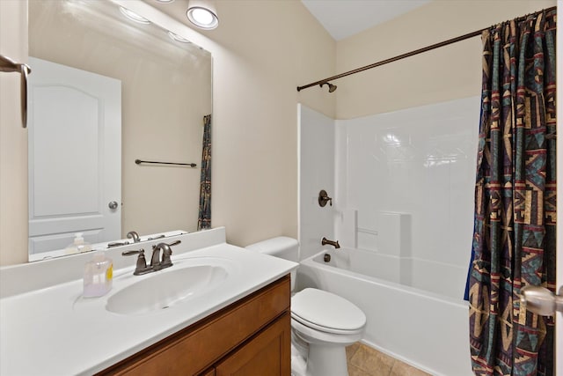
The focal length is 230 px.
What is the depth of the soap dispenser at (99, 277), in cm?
74.2
